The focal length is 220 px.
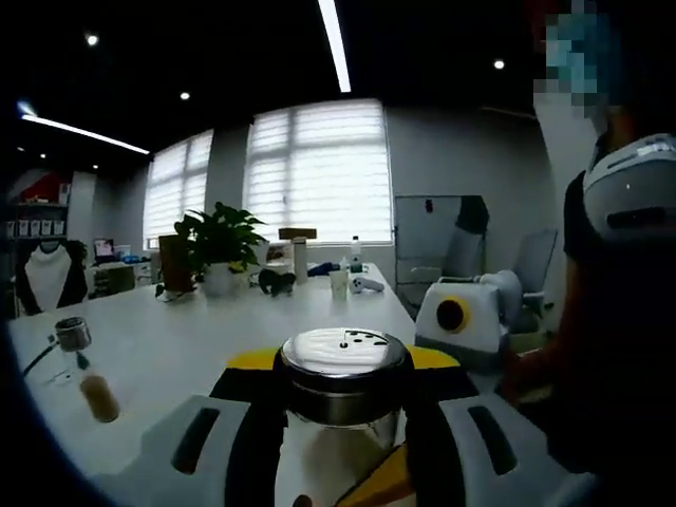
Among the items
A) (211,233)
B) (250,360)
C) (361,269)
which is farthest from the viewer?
(361,269)

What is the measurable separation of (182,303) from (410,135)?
8.131 feet

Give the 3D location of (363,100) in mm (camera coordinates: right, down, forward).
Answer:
(228, -1824, 2249)

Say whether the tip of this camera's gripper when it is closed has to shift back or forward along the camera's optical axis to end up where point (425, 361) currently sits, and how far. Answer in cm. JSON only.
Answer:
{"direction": "back", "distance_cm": 4.0}

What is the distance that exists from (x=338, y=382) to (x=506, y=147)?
300.0 cm

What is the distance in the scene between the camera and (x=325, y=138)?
2329 millimetres

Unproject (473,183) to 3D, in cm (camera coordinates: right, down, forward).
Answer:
(139.6, -73.6, 204.2)

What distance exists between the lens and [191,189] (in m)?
2.587

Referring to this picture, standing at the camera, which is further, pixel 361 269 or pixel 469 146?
pixel 469 146

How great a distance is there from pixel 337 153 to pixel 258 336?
7.487ft

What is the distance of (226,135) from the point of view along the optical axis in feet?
8.001

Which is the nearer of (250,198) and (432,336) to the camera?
(432,336)

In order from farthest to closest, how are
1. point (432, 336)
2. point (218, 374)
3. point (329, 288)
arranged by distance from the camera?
point (329, 288), point (218, 374), point (432, 336)

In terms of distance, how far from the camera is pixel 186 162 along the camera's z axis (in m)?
2.597

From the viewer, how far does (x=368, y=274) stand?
125.8 cm

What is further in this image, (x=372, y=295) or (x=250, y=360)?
(x=372, y=295)

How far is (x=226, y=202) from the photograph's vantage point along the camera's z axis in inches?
96.78

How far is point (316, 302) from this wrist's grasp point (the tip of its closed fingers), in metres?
0.605

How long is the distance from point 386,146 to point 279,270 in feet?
6.231

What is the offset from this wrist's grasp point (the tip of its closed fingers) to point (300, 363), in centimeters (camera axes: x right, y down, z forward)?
(-1.5, -0.6, -4.5)

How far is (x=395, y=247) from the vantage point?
2.007 metres

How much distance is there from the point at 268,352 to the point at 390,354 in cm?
5.8

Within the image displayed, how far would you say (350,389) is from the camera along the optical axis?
0.233 ft

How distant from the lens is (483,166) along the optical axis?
200.9 cm

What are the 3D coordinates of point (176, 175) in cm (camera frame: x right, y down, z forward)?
(-266.9, -119.4, 262.8)

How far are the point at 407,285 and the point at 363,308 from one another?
1426mm

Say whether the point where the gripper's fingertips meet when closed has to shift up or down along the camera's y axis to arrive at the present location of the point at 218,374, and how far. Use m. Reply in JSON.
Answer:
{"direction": "down", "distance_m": 0.141}
